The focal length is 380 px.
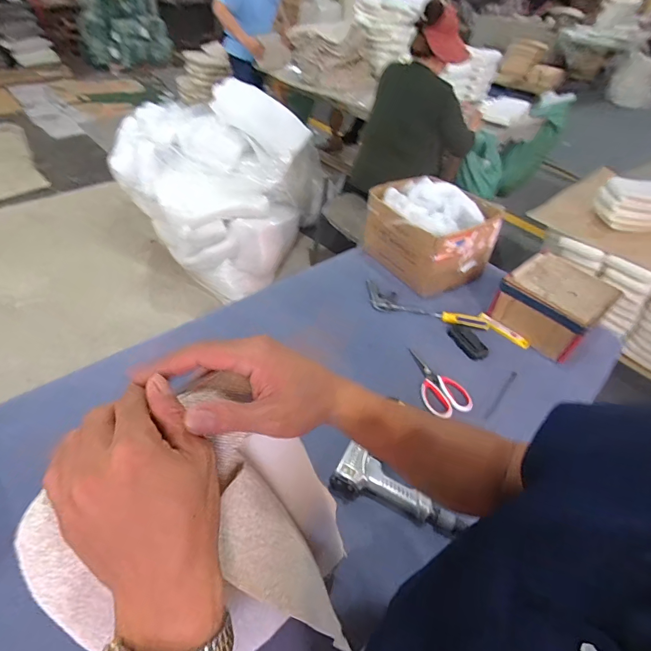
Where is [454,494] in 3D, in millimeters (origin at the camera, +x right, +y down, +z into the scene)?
(121, 159, 359)

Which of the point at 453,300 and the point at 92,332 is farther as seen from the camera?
the point at 92,332

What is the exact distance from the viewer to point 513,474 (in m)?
0.356

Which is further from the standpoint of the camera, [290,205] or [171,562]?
[290,205]

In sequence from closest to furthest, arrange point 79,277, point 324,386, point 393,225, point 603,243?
point 324,386 < point 393,225 < point 603,243 < point 79,277

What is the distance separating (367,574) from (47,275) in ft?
7.618

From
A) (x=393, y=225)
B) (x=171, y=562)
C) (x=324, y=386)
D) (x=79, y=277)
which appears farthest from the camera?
(x=79, y=277)

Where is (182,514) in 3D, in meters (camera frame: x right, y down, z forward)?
(-0.079, 0.105, 0.212)

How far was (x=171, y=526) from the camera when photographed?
0.682 ft

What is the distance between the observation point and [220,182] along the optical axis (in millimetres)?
1968

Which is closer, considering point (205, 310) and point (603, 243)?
point (603, 243)

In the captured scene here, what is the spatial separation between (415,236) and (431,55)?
1.230 m

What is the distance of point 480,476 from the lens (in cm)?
35.5

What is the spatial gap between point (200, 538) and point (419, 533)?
51.4 centimetres

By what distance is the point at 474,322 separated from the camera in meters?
0.978

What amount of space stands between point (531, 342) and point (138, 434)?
960 mm

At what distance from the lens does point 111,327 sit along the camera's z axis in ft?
6.423

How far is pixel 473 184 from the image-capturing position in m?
2.172

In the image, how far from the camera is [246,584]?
0.286 meters

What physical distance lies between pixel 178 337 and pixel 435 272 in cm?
67.0

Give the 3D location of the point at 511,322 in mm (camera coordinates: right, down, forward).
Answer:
(470, -8, 964)

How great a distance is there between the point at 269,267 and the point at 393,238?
49.07 inches

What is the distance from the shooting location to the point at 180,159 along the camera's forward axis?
1.971 m
